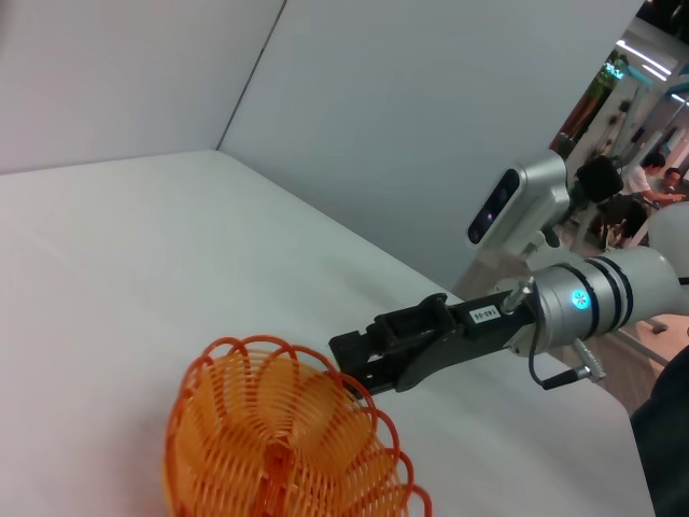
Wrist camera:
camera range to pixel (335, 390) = 38.7 centimetres
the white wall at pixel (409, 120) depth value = 78.0 centimetres
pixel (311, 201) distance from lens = 83.3 centimetres
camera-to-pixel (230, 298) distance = 50.4 centimetres
